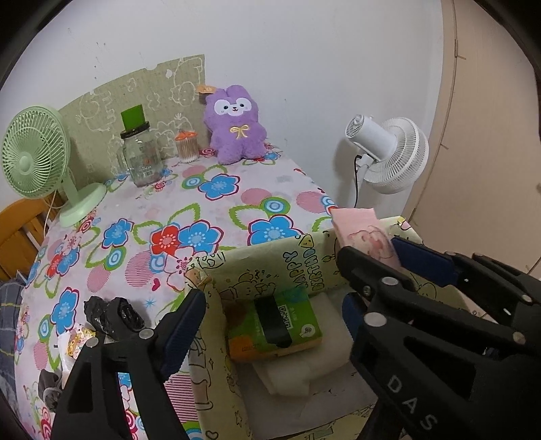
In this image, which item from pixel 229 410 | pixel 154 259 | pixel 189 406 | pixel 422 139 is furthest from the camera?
pixel 422 139

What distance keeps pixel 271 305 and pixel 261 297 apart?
13mm

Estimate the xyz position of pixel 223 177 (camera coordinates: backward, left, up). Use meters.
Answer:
(-0.412, 0.102, 0.122)

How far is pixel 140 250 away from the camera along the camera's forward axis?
0.900 ft

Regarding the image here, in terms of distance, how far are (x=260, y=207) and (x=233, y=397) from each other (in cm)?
28.0

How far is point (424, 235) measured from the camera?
3.243 feet

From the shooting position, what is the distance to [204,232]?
300 millimetres

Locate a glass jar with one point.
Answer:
(142,156)

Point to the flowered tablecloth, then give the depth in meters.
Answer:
[216, 203], 0.349 meters

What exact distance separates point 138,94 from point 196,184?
1.072ft

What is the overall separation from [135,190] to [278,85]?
48.0 centimetres

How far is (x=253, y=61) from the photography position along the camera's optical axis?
1.357 ft

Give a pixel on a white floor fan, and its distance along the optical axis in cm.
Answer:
(389, 152), 54.3 cm

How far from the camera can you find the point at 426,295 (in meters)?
0.14

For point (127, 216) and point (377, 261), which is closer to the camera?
point (377, 261)

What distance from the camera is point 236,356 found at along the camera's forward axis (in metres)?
0.14

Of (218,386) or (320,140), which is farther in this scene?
(320,140)

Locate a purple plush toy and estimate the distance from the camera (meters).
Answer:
(237, 125), 0.419 meters

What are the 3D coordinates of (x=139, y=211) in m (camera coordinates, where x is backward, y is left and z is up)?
(-0.344, 0.259, 0.049)

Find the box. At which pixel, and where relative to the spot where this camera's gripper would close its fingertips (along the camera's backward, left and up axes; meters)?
(271, 267), offset (-0.027, 0.001, 0.011)

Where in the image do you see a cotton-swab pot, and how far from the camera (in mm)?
(186, 146), 448 mm

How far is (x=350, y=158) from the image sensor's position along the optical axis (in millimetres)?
763

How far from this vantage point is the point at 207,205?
0.35 metres
